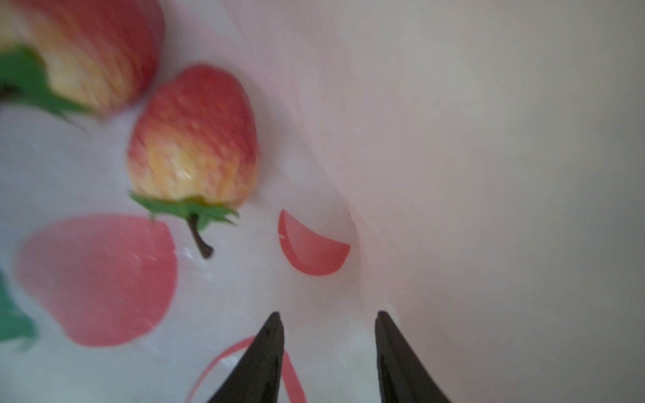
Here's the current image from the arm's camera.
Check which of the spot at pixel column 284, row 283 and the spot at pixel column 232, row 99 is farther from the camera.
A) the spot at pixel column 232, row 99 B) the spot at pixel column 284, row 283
B
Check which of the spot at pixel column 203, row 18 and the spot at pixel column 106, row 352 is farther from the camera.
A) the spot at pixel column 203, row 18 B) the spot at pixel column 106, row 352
A
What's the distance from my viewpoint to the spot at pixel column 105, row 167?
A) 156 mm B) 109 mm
B
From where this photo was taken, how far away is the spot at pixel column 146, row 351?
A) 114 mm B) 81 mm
A
